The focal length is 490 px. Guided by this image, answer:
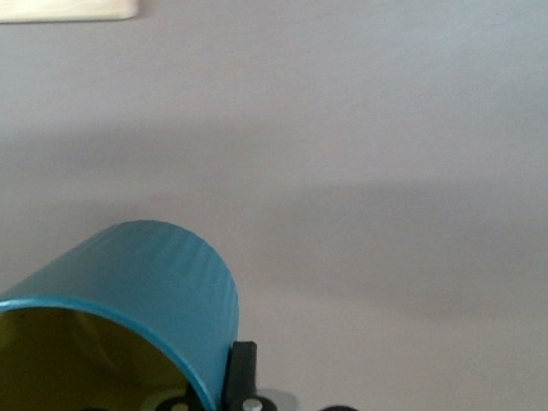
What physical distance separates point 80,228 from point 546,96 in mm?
315

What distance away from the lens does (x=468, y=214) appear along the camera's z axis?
0.324 m

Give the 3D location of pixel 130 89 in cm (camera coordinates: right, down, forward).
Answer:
(-9.2, -7.5, 30.9)

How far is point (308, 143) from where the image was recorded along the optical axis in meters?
0.315

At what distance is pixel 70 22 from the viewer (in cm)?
29.8

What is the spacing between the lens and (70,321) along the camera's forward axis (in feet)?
0.711

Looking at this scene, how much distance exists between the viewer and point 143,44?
302 millimetres

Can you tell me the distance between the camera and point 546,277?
1.095ft

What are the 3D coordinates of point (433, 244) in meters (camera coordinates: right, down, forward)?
(0.106, 0.026, 0.330)

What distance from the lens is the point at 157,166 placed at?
1.054ft

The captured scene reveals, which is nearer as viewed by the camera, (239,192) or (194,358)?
(194,358)

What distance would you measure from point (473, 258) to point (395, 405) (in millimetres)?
122

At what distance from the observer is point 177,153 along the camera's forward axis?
12.55 inches

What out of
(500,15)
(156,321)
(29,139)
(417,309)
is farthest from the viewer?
(417,309)

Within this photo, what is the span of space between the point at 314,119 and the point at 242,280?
120 millimetres

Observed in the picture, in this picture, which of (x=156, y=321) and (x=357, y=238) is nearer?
(x=156, y=321)

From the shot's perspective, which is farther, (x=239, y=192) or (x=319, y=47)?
(x=239, y=192)

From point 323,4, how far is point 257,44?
4.7cm

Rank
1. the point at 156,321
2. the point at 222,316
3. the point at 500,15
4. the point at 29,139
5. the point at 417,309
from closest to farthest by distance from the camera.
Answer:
1. the point at 156,321
2. the point at 222,316
3. the point at 500,15
4. the point at 29,139
5. the point at 417,309

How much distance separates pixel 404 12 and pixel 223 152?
5.56 inches

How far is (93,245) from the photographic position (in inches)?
7.14

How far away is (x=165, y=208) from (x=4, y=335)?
0.164 m

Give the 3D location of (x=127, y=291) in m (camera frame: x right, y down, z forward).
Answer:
(-0.041, 0.024, 0.135)
